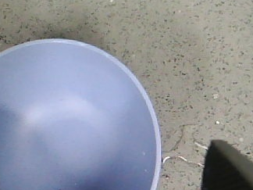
[request] Tell me the gap between the fingertips and the bowl at (47, 149). Give it in inches. A rough figure will do.
[reply] The fingertips are 8 inches from the bowl at (47, 149).
